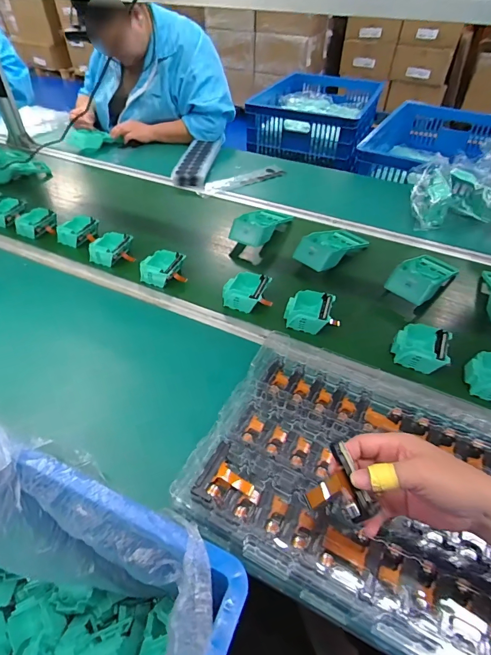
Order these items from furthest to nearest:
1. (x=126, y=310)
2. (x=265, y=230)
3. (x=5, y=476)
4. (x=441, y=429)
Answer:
(x=265, y=230), (x=126, y=310), (x=441, y=429), (x=5, y=476)

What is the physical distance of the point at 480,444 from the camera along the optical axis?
0.466 meters

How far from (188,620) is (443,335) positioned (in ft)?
1.780

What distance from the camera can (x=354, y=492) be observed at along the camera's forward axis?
1.063 feet

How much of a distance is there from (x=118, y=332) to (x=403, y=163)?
40.08 inches

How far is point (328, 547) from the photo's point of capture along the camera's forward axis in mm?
389

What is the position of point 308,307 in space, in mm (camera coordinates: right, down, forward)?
(122, -38, 710)

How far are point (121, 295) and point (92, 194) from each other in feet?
2.100

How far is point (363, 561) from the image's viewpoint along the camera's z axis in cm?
37.9

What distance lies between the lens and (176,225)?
45.09 inches

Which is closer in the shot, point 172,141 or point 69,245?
point 69,245

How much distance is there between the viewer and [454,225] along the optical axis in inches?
40.45

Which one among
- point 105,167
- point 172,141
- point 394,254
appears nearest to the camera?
point 394,254

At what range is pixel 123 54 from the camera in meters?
1.262

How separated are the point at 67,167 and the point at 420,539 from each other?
4.314 ft

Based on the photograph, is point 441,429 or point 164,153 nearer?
point 441,429

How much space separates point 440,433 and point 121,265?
0.702 meters

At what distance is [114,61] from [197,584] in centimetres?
161.8

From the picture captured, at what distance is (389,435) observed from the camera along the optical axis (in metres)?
0.349

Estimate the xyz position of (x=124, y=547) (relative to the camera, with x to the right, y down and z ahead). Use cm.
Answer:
(-13.0, 23.7, 39.7)

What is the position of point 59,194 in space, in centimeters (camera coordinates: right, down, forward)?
(-61.0, -43.5, 120.9)

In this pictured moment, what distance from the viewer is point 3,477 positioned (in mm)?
412

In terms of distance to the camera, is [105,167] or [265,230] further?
[105,167]
